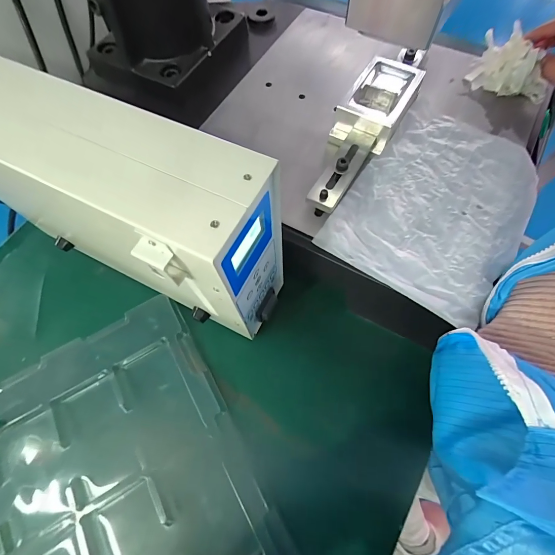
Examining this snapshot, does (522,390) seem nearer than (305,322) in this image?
Yes

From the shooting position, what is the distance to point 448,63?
0.396m

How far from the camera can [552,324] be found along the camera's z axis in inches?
9.06

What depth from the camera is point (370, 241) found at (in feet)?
1.050

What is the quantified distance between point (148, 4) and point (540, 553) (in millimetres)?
540

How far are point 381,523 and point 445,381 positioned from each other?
0.519 feet

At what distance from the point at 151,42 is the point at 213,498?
20.57 inches

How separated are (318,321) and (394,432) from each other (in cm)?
14.1

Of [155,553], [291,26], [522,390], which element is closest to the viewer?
[522,390]

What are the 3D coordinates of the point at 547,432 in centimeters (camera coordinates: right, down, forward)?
(14.2, 8.2, 16.5)

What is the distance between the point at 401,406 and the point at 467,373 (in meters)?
0.107

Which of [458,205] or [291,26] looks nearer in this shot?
[458,205]

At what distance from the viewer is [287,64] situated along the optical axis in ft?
1.446

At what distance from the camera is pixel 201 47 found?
398 millimetres

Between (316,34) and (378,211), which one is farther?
(316,34)

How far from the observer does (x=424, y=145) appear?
367 millimetres

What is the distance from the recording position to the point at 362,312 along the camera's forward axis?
38.2cm

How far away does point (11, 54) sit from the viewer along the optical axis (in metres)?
0.363

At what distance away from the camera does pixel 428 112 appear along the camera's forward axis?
384mm

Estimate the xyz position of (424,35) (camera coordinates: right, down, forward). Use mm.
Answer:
(194, -320, 414)

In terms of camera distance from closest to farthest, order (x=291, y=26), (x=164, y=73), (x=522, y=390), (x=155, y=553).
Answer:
1. (x=522, y=390)
2. (x=155, y=553)
3. (x=164, y=73)
4. (x=291, y=26)

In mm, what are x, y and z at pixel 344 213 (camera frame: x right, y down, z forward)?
(71, -68, 331)

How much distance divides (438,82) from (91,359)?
0.543 meters
